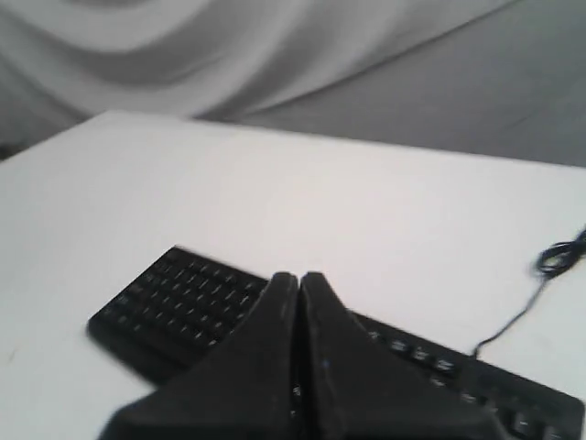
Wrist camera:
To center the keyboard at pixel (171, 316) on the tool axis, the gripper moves 12 cm left and 19 cm down.
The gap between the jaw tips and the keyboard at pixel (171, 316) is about 37 cm.
